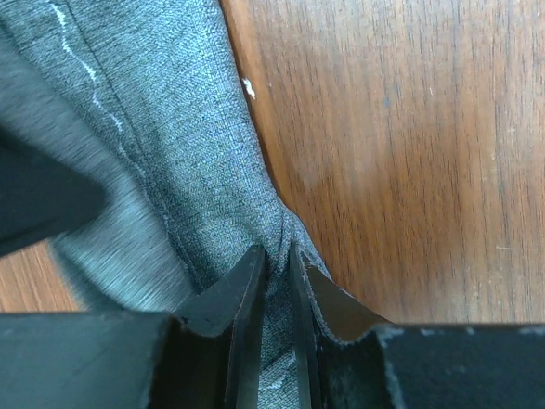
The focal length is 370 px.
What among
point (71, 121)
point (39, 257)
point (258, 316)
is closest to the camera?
point (258, 316)

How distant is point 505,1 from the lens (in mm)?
105

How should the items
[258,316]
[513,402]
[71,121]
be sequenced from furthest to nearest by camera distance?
[71,121], [258,316], [513,402]

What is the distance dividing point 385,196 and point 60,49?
0.141 m

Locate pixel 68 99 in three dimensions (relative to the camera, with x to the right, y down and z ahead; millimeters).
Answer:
(-84, -43, 152)

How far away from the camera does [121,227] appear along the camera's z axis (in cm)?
13.2

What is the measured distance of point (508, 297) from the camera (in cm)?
12.5

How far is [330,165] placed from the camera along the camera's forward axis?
0.139 m

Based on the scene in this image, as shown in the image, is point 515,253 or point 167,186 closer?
point 515,253

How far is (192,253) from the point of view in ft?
0.509

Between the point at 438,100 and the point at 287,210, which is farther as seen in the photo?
the point at 287,210

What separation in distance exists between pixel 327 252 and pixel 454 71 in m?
0.079

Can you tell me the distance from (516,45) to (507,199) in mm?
47

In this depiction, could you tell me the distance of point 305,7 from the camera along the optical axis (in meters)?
0.128

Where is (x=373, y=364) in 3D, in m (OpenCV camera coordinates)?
(0.010, 0.015, 0.034)

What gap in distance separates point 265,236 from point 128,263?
0.167 feet

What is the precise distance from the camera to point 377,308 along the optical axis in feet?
0.478

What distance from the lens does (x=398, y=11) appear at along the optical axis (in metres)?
0.117

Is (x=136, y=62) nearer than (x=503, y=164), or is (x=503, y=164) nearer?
(x=503, y=164)

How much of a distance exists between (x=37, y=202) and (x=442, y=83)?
0.128 metres

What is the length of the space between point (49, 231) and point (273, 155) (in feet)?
0.268

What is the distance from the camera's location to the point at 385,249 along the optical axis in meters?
0.138

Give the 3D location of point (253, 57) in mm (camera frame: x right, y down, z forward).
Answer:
(-7, -56, 140)
